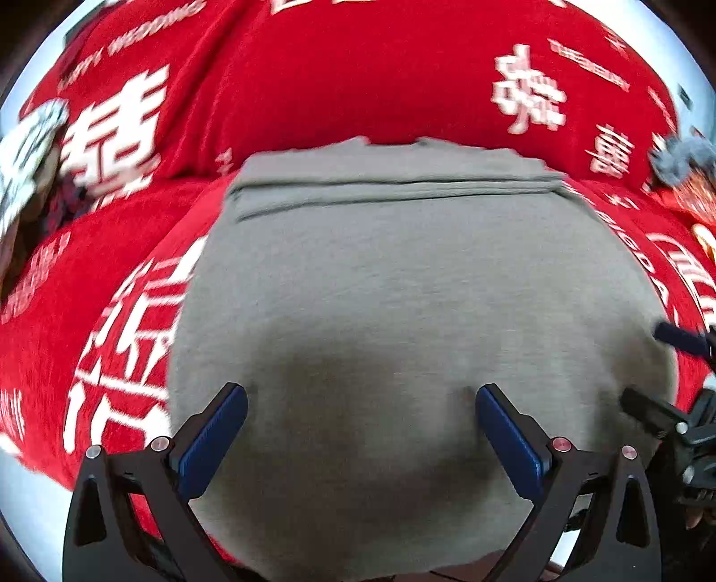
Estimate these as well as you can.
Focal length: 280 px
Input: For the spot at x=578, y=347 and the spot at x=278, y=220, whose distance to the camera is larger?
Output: The spot at x=278, y=220 is more distant.
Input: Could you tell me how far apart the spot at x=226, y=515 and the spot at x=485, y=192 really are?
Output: Straight line: 31.8 cm.
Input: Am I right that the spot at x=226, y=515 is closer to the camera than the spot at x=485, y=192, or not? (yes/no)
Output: yes
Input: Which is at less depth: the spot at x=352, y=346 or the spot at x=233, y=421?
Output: The spot at x=233, y=421 is closer to the camera.
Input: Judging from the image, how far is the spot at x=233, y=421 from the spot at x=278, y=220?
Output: I get 16.4 cm.
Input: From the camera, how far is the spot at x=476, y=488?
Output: 9.3 cm, roughly.
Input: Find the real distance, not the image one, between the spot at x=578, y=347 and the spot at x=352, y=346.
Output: Around 14.4 cm, point to point.
